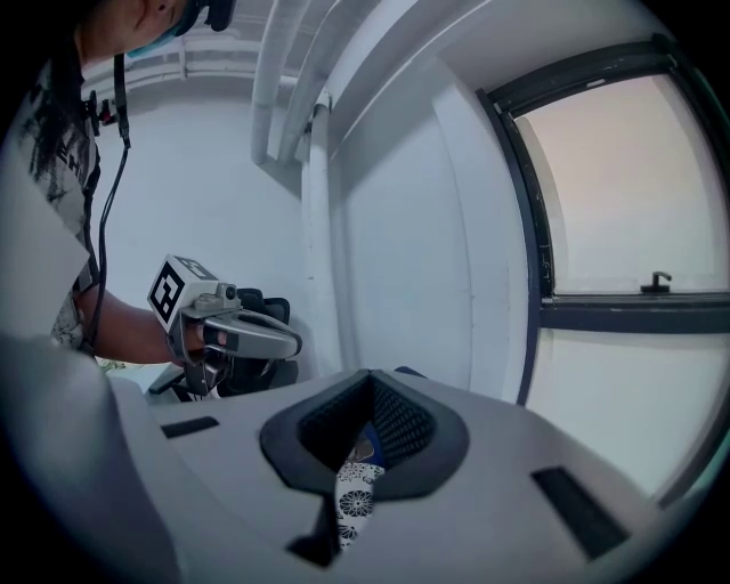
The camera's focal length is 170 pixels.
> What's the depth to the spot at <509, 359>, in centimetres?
Roughly 31.4 cm from the viewpoint.
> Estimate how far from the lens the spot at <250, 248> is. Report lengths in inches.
Around 39.8 in.
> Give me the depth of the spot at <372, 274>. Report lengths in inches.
Looks like 31.1 in.
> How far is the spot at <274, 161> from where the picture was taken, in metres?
Approximately 1.059 m.
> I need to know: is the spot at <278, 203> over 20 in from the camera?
Yes
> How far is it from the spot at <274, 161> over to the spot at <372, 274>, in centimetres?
About 121.3 cm.
